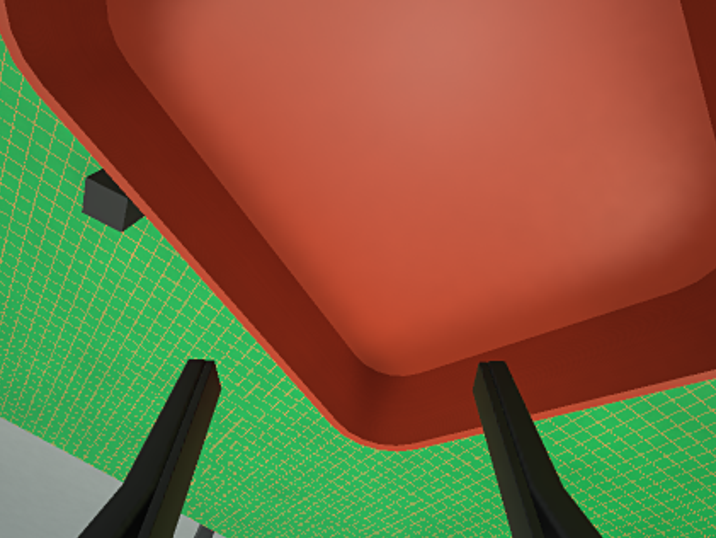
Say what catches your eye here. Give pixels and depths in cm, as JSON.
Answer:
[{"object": "block", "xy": [109, 203], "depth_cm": 26.2}, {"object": "bin", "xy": [456, 174], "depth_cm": 23.9}]

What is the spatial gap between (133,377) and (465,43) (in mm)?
367

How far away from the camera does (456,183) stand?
242 mm

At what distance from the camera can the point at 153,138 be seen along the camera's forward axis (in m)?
0.233

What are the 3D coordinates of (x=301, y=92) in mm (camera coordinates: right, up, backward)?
(-30, 91, -232)

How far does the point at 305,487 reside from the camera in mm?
431

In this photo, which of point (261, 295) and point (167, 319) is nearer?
point (261, 295)

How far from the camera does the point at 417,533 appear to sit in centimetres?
43.9

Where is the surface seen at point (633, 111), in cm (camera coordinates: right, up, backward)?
(12.9, 7.4, -20.9)

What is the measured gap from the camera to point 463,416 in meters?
0.264

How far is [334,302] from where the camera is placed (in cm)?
29.9

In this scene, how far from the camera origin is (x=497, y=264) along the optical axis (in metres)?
0.263

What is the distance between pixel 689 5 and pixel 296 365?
0.247m

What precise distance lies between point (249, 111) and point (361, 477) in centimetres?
33.1

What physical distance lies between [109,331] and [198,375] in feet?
1.050

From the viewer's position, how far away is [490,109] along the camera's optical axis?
22.0cm
